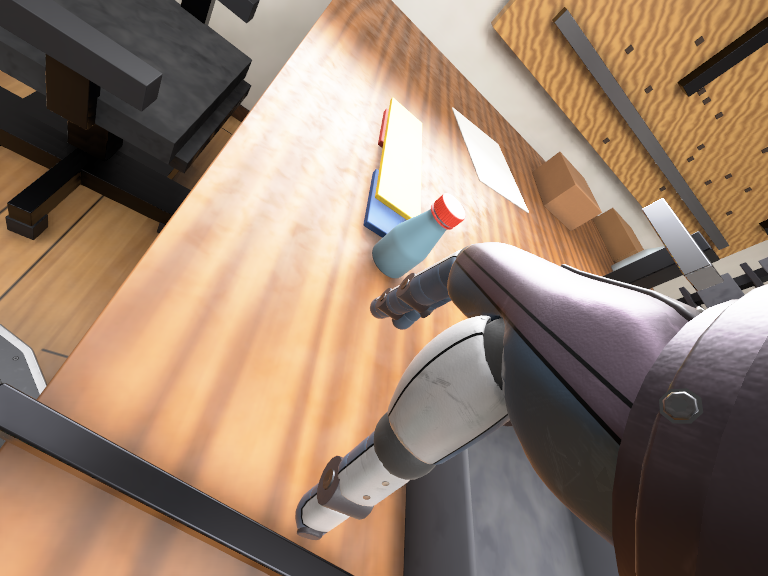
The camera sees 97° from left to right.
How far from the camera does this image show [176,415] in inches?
9.81

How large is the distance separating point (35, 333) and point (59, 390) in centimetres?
95.5

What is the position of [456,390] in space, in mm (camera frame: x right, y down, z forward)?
(16, 23, 75)

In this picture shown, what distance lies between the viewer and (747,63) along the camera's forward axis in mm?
1314

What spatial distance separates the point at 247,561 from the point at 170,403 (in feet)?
0.391

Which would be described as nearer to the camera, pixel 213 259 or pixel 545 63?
pixel 213 259

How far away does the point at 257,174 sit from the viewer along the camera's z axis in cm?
41.4

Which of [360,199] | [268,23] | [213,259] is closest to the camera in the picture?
[213,259]

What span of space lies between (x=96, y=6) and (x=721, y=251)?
300.3 centimetres

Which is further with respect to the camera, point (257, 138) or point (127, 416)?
point (257, 138)

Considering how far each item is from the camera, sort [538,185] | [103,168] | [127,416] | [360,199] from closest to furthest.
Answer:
[127,416] → [360,199] → [103,168] → [538,185]

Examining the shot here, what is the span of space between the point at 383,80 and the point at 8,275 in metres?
1.097

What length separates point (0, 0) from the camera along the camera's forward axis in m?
0.529

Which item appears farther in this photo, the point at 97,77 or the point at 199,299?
the point at 97,77

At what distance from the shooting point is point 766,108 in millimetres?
1428

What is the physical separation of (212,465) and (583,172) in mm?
2088

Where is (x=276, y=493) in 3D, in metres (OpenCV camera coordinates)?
(-0.084, 0.161, 0.266)

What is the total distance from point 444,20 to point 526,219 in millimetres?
937

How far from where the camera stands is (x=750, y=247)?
2093 millimetres

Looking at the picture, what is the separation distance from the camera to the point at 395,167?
0.601 metres

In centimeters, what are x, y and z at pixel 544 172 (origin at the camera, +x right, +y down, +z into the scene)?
(61.9, -44.5, 130.8)

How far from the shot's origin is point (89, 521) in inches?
7.83

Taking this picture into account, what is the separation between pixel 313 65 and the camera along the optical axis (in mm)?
635
